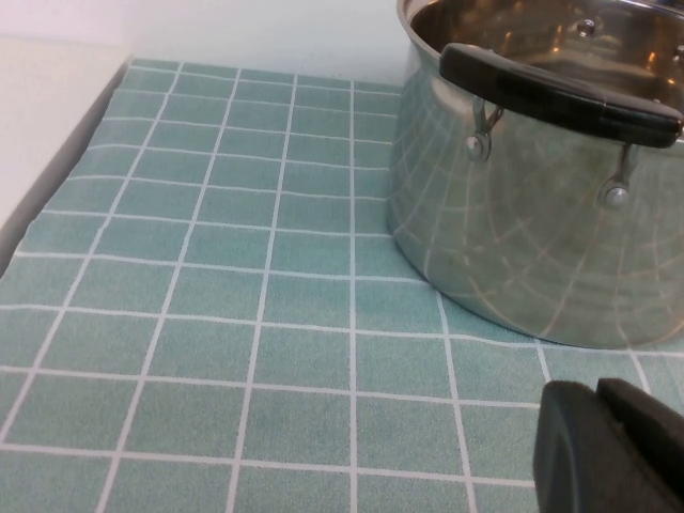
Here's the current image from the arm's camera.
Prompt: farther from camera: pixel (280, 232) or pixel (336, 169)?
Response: pixel (336, 169)

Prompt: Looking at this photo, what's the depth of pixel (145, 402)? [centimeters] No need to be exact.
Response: 30

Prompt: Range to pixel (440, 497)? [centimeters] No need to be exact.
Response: 28

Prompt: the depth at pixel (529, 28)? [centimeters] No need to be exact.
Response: 45

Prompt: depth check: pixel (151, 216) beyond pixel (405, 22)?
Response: yep

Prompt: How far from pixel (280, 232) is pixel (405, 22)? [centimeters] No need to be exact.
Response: 15

